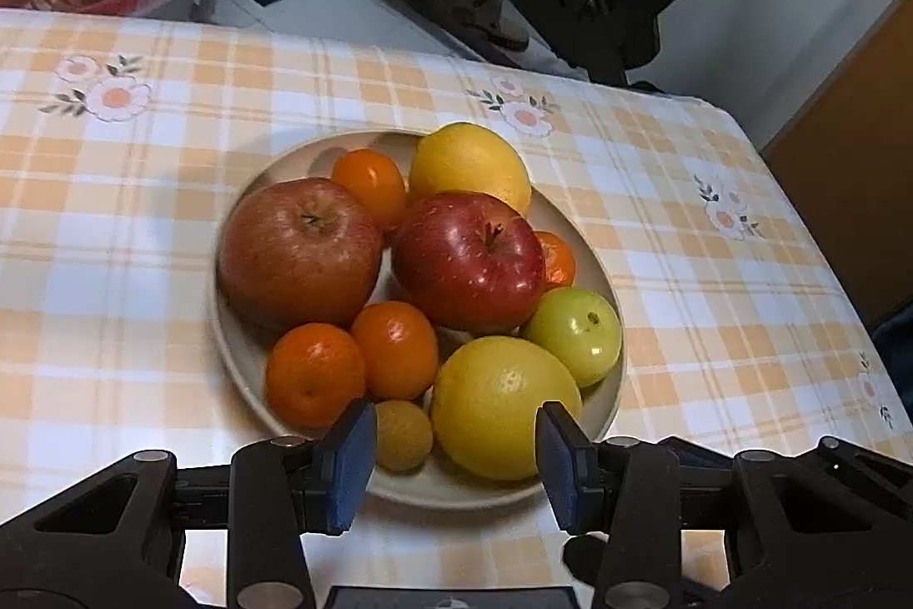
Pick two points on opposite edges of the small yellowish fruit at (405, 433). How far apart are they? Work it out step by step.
Actual size ≈ 2.9 cm
Edges: (405, 400), (405, 474)
Size in pixels = 474 - 400 = 74 px
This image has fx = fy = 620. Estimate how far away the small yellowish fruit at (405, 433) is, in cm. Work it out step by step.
Depth = focal length * actual size / size in pixels = 620 * 2.9 / 74 = 24.3 cm
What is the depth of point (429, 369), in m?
0.25
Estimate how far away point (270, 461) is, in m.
0.10
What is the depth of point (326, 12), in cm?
126.4
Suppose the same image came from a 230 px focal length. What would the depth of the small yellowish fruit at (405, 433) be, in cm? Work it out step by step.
Depth = focal length * actual size / size in pixels = 230 * 2.9 / 74 = 9.0 cm
